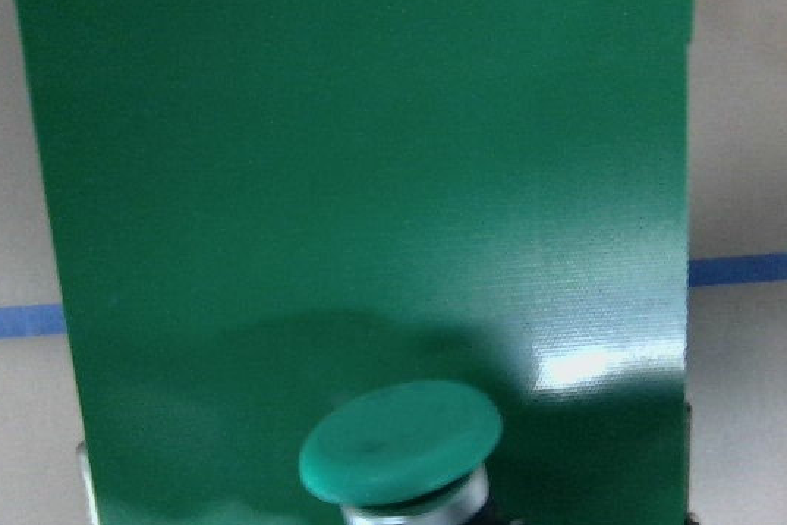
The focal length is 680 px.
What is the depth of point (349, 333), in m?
0.162
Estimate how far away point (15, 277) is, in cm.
22.1
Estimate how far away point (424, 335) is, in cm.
16.4
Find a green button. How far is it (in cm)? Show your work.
Pixel: (393, 446)
Edge pixels: (300, 476), (496, 410)
Span in the image = √((496 − 300)² + (476 − 410)²) = 207 px
Real span ≈ 4.5 cm
Distance from the camera = focal length × real span ÷ span in the image = 680 × 4.5 ÷ 207 = 14.8 cm
